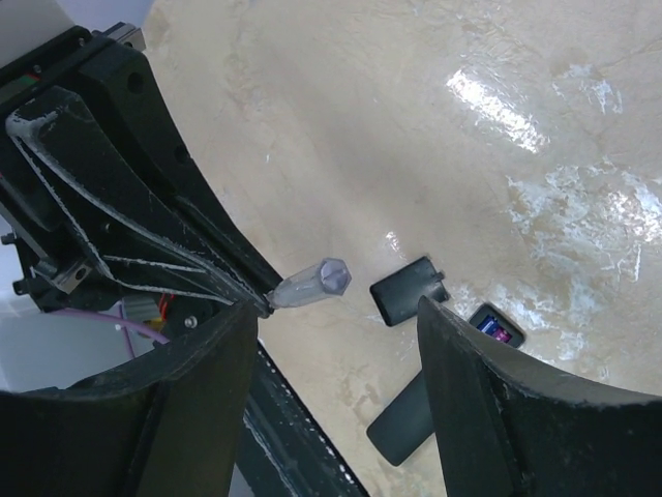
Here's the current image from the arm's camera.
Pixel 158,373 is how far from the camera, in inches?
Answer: It's 3.1 inches away.
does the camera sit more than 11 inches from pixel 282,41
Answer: Yes.
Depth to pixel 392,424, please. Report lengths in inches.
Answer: Pixel 392,424 sits about 12.9 inches away.
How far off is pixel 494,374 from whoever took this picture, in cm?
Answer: Roughly 8.0 centimeters.
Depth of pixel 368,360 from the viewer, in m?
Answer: 0.350 meters from the camera.
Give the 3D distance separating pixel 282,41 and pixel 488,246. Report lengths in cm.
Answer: Approximately 27.7 centimeters.
